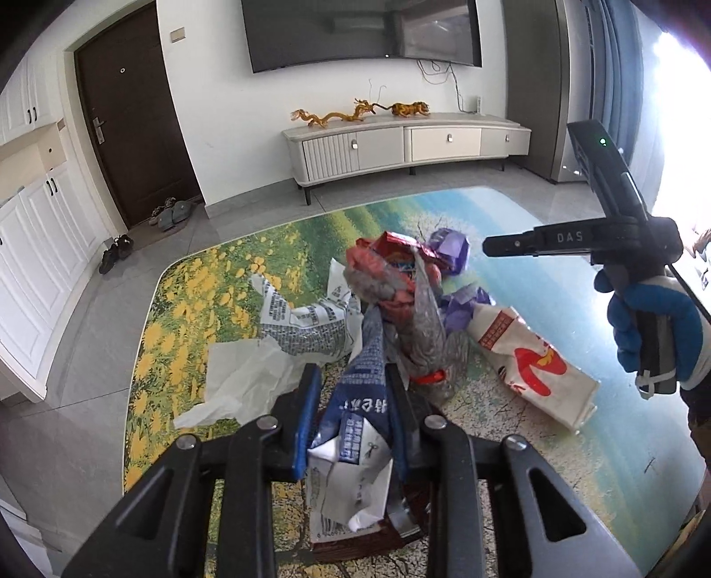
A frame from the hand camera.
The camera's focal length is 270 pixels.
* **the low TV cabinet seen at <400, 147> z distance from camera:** 1380mm
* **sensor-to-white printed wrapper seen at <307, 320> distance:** 185mm
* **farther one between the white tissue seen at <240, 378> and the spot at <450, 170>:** The spot at <450, 170>
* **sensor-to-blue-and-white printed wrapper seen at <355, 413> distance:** 88mm
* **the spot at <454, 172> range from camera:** 1657mm
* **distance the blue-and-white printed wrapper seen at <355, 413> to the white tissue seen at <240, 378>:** 119mm
